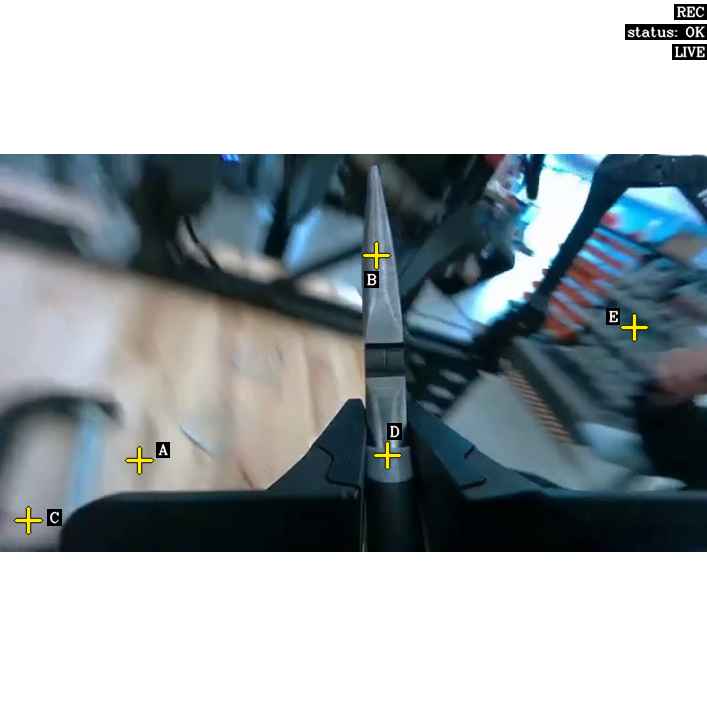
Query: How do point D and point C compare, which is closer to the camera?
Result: point D
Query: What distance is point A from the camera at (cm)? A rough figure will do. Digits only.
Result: 29
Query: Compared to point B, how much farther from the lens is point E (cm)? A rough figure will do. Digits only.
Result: 269
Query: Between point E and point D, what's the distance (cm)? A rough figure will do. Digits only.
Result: 349
